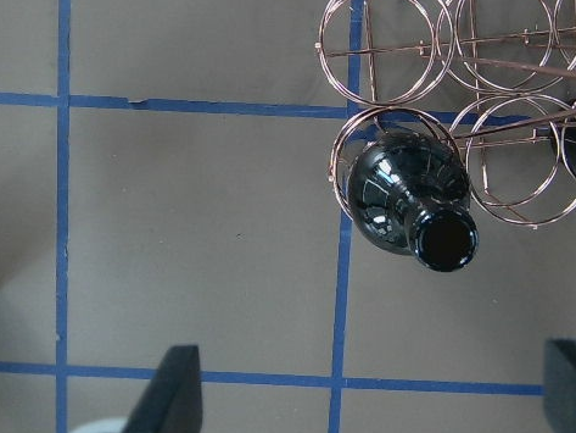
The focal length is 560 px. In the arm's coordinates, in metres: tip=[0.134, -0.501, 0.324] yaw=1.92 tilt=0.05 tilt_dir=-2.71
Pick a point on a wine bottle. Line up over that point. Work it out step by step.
Wine bottle: pixel (409, 184)
Spot straight below the gripper: (344, 195)
Gap right in the picture: about 0.031 m
Gap up in the picture: about 0.030 m
Picture right, in the arm's axes = (cos(yaw), sin(yaw)) = (cos(1.92), sin(1.92)) = (-0.342, 0.940)
Picture up, in the arm's axes = (-sin(yaw), cos(yaw)) = (-0.940, -0.342)
Move = gap right * picture right + gap up * picture up = 0.031 * (-0.342, 0.940) + 0.030 * (-0.940, -0.342) = (-0.039, 0.019) m
New position = tip + move = (0.134, -0.501) + (-0.039, 0.019) = (0.095, -0.482) m
Length of the move = sqrt((-0.039)^2 + 0.019^2) = 0.043 m
Already lined up (within 0.02 m)? 0.043 >= 0.02, so no
